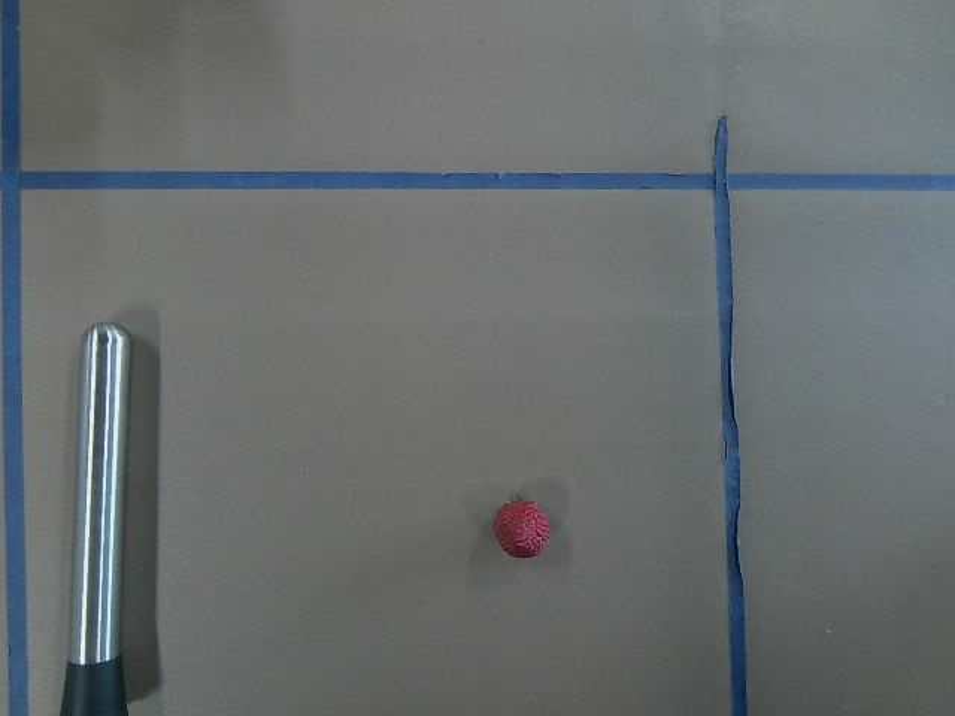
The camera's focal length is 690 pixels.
Input: If I'm looking through this camera, how far away is the strawberry? Roughly is fine. Tell me briefly.
Output: Estimated at 14 inches.
Input: Can you estimate how wide the strawberry actually is? Roughly is fine. Tell me briefly.
Output: Roughly 1 inch.
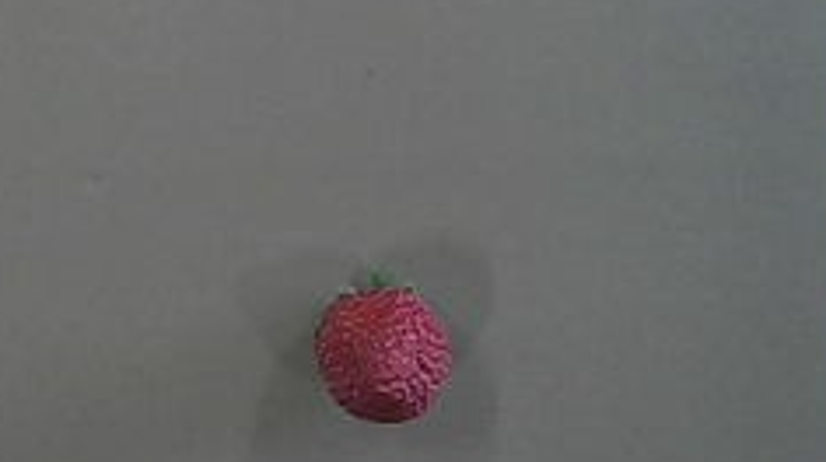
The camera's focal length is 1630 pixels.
Input: If I'm looking through this camera, how far away is the strawberry? Roughly is fine. Tell me briefly.
Output: Estimated at 14 inches.
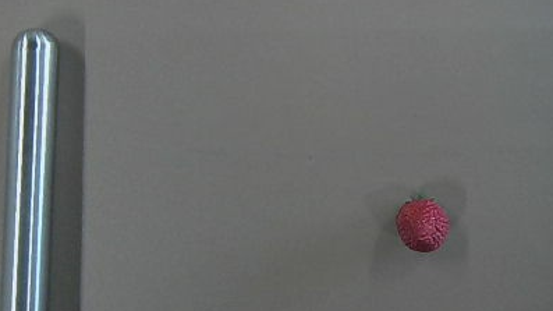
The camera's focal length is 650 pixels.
Input: If I'm looking through this camera, how far away is the strawberry? Roughly is fine. Tell me briefly.
Output: Estimated at 14 inches.
